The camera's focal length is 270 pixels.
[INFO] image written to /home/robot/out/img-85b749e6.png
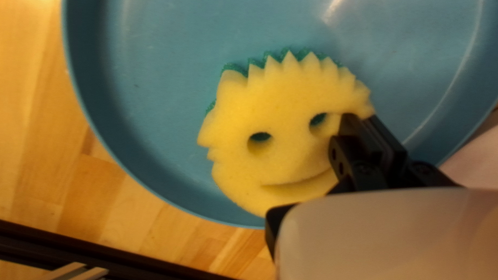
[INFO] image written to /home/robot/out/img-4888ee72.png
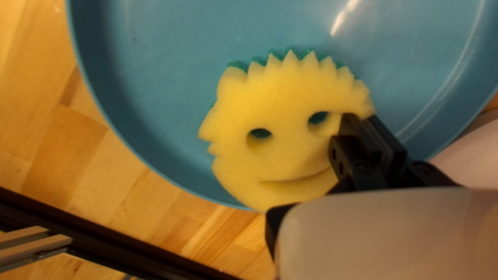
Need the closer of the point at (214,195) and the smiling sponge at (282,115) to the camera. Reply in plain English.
In the comparison between the point at (214,195) and the smiling sponge at (282,115), the closer to the camera is the smiling sponge at (282,115).
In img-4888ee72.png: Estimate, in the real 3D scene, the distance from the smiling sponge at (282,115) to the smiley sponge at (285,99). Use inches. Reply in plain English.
Going straight from the smiling sponge at (282,115) to the smiley sponge at (285,99) covers 0.4 inches.
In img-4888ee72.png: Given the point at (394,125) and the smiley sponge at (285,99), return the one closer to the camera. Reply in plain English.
From the camera's viewpoint, the closer of the point at (394,125) and the smiley sponge at (285,99) is the smiley sponge at (285,99).
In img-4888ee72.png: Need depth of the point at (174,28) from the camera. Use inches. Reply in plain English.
The distance between the lens and the point at (174,28) is 6.3 inches.
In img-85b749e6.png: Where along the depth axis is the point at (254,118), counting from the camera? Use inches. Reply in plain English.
The camera is separated from the point at (254,118) by 5.7 inches.
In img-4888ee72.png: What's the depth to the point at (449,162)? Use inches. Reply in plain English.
The estimated depth of the point at (449,162) from the camera is 8.7 inches.
